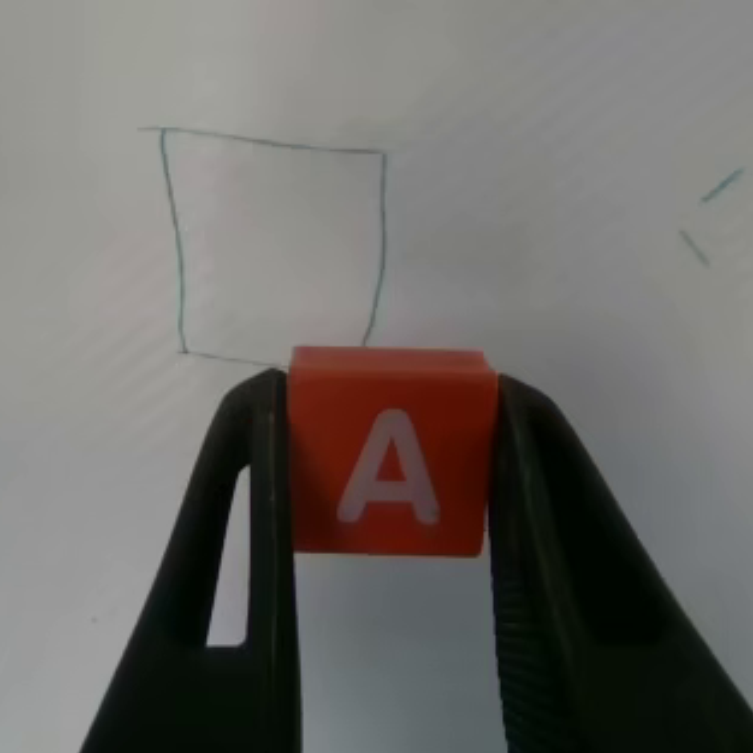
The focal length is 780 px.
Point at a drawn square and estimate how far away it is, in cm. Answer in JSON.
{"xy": [275, 246], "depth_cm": 17.3}
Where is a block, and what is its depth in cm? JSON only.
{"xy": [390, 451], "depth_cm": 11.2}
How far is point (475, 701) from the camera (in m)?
0.196
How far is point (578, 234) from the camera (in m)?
0.171
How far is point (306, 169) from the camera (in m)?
0.169
